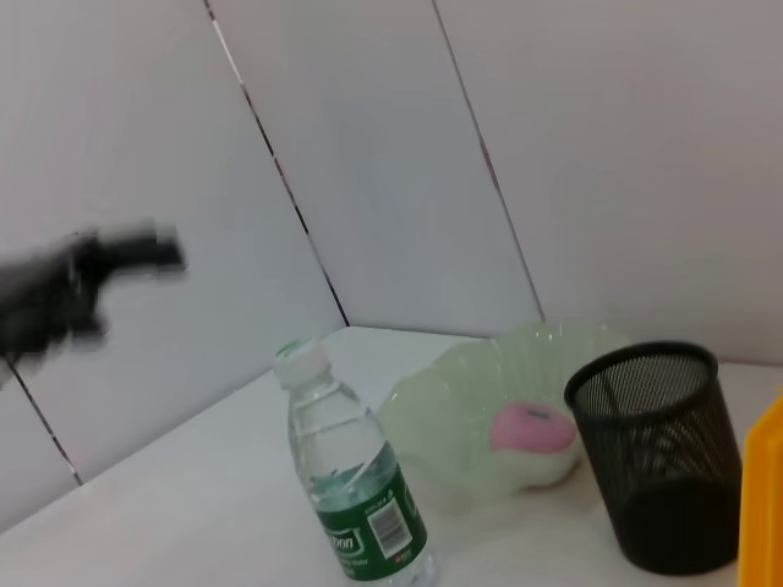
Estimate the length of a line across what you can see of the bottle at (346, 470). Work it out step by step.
Real size: about 5.9 cm
Endpoints: (305, 491), (392, 449)
Size in pixels = sqrt((392 - 305)^2 + (491 - 449)^2) = 97 px
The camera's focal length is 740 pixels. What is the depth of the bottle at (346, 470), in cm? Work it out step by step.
Distance = focal length * real size / size in pixels = 740 * 5.9 / 97 = 45.0 cm
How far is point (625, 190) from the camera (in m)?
0.601
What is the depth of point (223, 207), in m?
0.959
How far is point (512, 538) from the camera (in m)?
0.494
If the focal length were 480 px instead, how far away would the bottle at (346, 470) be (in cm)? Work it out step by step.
Distance = focal length * real size / size in pixels = 480 * 5.9 / 97 = 29.2 cm
